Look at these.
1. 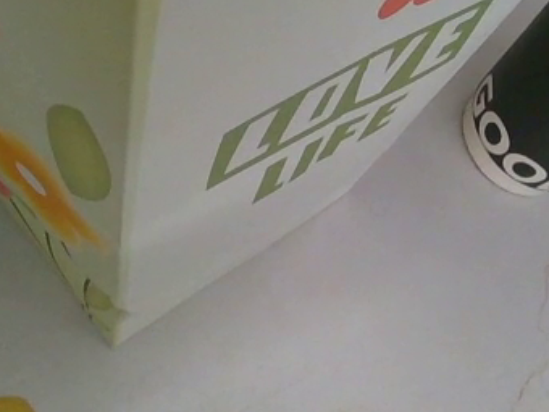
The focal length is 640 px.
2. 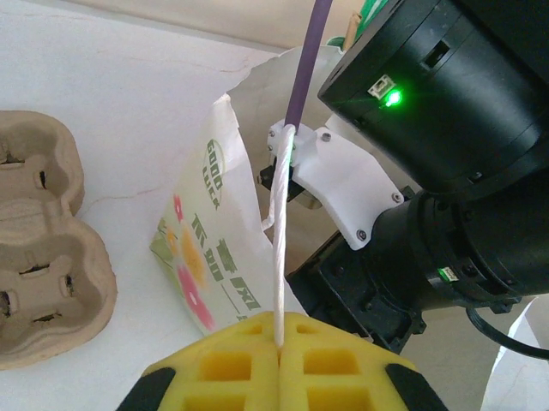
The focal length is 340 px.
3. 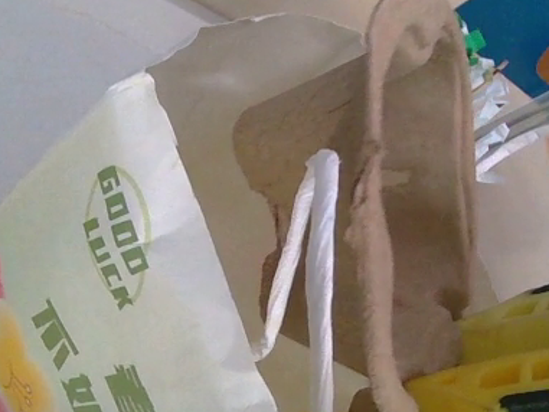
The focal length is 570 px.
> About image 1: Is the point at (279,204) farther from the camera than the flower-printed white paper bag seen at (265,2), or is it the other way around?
The point at (279,204).
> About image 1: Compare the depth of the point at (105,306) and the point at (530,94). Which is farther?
The point at (530,94).
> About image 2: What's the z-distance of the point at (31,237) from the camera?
10.5 inches.
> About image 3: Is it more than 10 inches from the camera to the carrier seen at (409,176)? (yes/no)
No.
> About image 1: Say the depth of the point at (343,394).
9.3 inches.
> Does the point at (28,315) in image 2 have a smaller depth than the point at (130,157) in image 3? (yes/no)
No.
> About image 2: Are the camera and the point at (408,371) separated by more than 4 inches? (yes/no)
No.
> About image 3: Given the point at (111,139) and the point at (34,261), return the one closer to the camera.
The point at (111,139).
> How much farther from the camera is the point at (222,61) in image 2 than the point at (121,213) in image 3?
16.1 inches.
